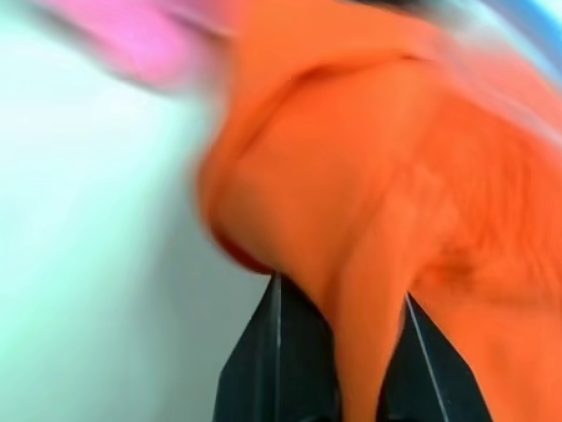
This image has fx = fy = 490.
Q1. Which one is less deep in the scene, the spot at 342,200 or the spot at 435,396?
A1. spot at 435,396

Q2. I need to know which is nearer the camera, the spot at 481,231 or the spot at 276,232.
A2. spot at 276,232

Q3. If I'm looking through this camera, how far away is the spot at 234,137 (centimeters)? Number only.
A3. 10.0

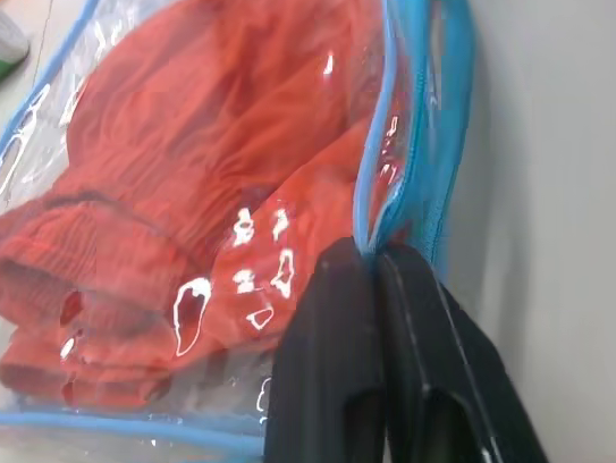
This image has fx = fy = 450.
Q4. Which one is less deep in the scene, the spot at 515,281 or the spot at 308,32?
A4. spot at 515,281

Q5. I need to know which is nearer the camera, the spot at 520,331 or the cloth at 179,151.
A5. spot at 520,331

Q6. If I'm looking through this camera, how far away is the spot at 306,198 (centimeters)? Number only.
A6. 12.7

